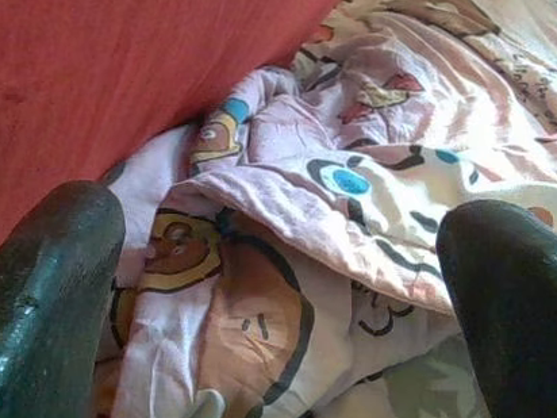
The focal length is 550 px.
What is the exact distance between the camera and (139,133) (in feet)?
1.232

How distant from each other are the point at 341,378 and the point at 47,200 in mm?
277

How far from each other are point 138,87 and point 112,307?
141 mm

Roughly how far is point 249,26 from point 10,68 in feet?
0.857

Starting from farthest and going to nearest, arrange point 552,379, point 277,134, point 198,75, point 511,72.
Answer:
point 511,72
point 277,134
point 198,75
point 552,379

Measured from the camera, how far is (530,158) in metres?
0.569

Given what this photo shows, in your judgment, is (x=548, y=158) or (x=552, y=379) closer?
(x=552, y=379)

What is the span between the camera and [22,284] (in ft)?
0.216

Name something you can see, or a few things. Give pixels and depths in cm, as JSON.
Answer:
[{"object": "red pillow", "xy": [80, 27], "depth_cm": 17.0}]

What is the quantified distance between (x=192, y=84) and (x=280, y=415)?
22.6 centimetres

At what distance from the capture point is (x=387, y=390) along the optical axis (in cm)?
39.6

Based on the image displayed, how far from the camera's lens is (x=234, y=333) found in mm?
301

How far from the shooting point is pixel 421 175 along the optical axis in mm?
429

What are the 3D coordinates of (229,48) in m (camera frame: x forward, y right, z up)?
(0.389, -0.036, 0.117)

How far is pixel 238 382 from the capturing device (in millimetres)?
284

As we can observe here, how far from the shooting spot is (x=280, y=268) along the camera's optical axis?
0.348m

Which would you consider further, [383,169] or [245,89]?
[245,89]

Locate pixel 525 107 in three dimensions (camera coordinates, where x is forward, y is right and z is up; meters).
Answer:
(0.688, 0.305, 0.126)
